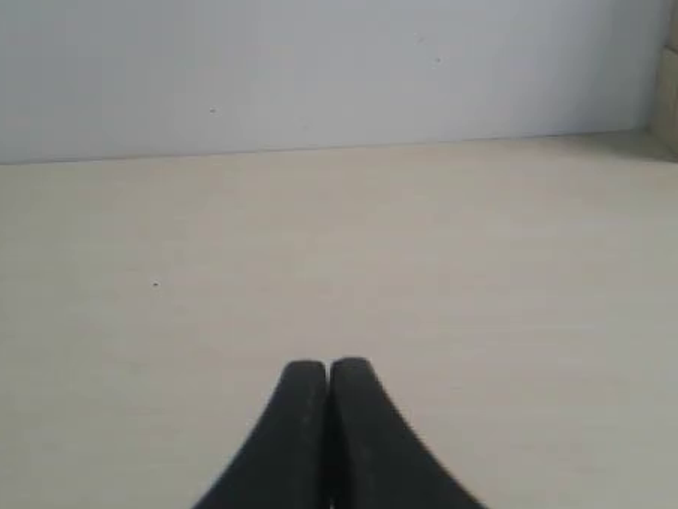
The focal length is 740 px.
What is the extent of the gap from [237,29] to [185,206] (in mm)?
161

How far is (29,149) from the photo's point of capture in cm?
68.6

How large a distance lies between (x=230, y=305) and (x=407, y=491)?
0.410 metres

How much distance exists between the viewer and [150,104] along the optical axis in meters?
0.662

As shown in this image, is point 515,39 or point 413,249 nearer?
point 413,249

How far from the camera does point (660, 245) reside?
531 millimetres

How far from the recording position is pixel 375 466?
8.6 centimetres

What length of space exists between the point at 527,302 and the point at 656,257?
110 mm

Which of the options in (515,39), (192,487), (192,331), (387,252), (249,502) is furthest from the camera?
(515,39)

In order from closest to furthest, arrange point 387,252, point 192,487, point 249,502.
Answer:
point 249,502
point 192,487
point 387,252

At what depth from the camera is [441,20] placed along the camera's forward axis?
2.051 ft

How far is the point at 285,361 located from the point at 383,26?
1.078 ft

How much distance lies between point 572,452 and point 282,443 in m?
0.316

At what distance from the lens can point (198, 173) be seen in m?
0.653

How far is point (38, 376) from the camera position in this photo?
0.432 meters

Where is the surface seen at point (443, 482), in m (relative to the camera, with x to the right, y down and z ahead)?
(0.011, 0.025, 0.083)

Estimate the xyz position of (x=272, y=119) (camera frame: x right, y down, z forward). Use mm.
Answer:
(-61, -124, 671)

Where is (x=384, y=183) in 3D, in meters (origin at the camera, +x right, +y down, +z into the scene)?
(0.039, -0.060, 0.623)

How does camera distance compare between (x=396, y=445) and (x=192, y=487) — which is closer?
(x=396, y=445)

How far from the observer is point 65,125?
2.210 ft

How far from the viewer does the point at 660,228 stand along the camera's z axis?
549 millimetres

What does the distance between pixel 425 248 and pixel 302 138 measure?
8.08 inches

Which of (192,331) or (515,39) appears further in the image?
(515,39)
